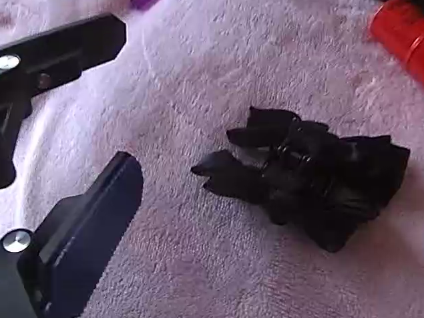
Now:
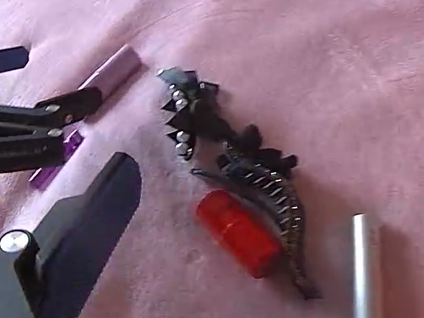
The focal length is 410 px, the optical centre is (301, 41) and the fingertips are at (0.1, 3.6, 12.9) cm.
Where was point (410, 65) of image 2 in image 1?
out of view
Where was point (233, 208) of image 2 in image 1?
[420, 21]
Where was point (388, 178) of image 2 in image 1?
out of view
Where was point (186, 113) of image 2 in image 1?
out of view
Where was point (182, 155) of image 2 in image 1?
out of view
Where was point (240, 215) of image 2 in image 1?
out of view
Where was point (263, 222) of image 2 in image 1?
out of view
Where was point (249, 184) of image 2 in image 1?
out of view
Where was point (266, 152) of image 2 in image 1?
out of view
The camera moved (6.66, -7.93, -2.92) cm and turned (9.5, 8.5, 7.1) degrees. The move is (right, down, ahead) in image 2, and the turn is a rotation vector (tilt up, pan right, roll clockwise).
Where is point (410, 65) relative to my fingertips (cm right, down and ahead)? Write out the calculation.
Same point in image 1: out of view, so can't triangulate
Estimated depth ~ 30.2 cm
Right of the camera ~ 8.3 cm
Down from the camera ~ 1.9 cm
From the fingertips = (right, down, depth) - fingertips = (8.3, 1.9, 30.2) - (0.1, 3.6, 12.9) = (8.2, -1.7, 17.3) cm
If I closed now, would that point be between the fingertips? no
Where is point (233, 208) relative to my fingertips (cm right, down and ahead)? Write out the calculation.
Same point in image 1: (420, 21)
Lens distortion: too large to triangulate
Estimated depth ~ 21.2 cm
Right of the camera ~ -3.8 cm
Down from the camera ~ 9.3 cm
From the fingertips = (right, down, depth) - fingertips = (-3.8, 9.3, 21.2) - (0.1, 3.6, 12.9) = (-3.9, 5.7, 8.3) cm
If I closed now, would that point be between the fingertips? no
